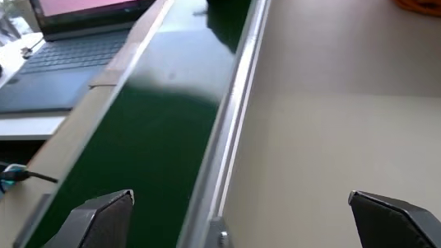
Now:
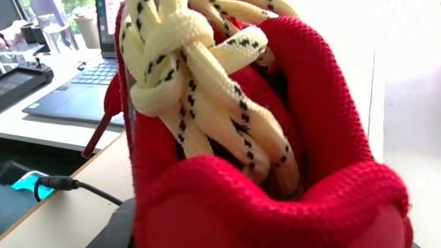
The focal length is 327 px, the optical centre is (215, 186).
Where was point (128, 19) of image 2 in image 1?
out of view
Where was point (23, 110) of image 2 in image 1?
out of view
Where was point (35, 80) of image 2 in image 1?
out of view
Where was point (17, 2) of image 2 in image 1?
out of view
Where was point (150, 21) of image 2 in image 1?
out of view
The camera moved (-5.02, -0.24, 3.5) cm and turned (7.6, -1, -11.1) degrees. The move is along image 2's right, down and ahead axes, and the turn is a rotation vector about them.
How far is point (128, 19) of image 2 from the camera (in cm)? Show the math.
In image 1: out of view, so can't triangulate
Estimated depth ~ 6.5 cm
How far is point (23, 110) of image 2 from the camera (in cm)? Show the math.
In image 1: out of view, so can't triangulate
Estimated depth ~ 60.1 cm
